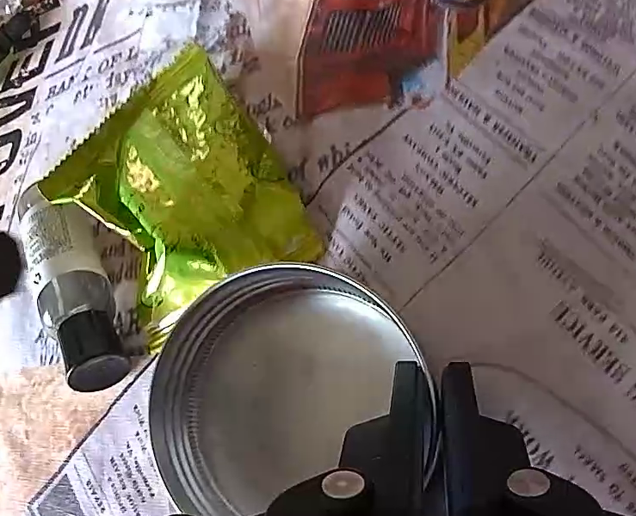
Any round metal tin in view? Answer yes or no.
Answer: Yes.
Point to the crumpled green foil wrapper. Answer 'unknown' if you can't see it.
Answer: 188,189
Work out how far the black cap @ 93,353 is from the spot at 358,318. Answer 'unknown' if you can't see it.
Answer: Around 8.3 centimeters.
